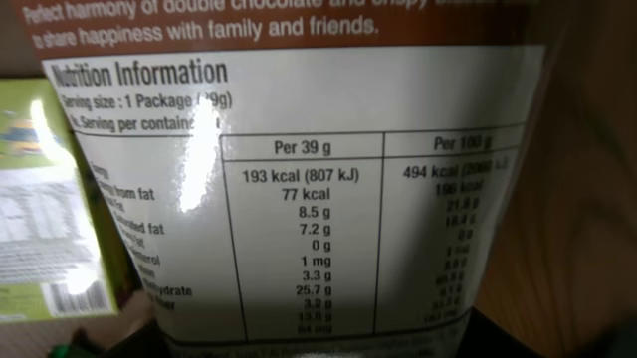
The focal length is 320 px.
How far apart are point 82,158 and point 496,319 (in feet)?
1.051

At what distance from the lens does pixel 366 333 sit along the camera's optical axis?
0.062 meters

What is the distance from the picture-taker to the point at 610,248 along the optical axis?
0.822ft

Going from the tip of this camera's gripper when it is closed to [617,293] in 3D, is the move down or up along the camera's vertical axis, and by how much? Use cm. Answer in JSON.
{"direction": "down", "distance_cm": 6.1}

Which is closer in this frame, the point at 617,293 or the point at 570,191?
the point at 570,191

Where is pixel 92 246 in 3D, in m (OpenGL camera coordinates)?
(-0.139, -0.041, -0.194)

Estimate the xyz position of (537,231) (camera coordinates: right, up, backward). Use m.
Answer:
(0.163, -0.039, -0.241)

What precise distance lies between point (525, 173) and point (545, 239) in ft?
0.195

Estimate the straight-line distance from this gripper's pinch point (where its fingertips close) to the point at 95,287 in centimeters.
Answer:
18.2

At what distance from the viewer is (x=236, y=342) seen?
0.061m

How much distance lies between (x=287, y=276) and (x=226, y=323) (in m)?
0.016

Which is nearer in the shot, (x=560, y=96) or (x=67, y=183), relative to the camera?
(x=67, y=183)

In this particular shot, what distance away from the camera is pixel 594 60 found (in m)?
0.204

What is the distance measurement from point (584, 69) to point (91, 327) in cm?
39.0

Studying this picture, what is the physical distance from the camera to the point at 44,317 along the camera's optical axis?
0.677ft

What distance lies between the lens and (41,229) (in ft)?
0.618

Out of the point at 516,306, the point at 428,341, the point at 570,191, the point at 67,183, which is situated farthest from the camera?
the point at 516,306

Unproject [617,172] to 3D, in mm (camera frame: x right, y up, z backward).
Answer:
(214, 5, -230)

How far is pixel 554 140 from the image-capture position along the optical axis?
22.0 cm

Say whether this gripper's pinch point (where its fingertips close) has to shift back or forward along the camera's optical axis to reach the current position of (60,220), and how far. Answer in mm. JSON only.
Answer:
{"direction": "forward", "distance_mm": 93}

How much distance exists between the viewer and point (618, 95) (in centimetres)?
21.3

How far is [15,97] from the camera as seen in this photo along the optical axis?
0.539 feet

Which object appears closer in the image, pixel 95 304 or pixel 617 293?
pixel 95 304

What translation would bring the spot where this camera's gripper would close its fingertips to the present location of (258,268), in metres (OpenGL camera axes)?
(-0.010, 0.018, 0.039)

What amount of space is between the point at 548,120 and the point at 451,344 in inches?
8.32

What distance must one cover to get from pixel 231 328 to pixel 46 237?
0.196 metres

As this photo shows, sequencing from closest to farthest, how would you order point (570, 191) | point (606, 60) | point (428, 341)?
point (428, 341) < point (606, 60) < point (570, 191)
